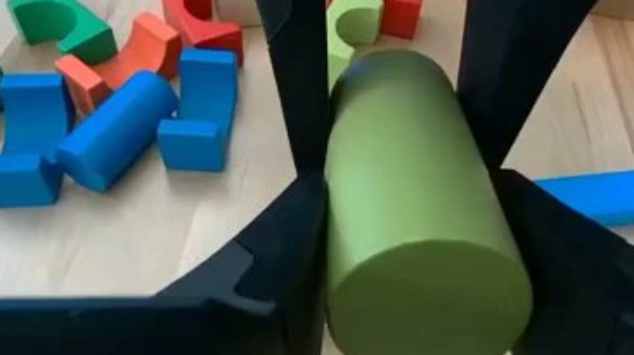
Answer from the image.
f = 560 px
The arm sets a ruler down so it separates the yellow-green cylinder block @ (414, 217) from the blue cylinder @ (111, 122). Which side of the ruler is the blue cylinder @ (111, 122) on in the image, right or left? Left.
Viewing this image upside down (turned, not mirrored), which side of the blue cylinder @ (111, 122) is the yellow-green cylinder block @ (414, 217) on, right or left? Left.
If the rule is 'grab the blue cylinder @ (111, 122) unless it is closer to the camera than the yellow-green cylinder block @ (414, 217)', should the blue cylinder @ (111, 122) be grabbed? Yes.
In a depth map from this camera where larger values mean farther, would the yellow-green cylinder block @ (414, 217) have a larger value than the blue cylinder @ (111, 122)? No.
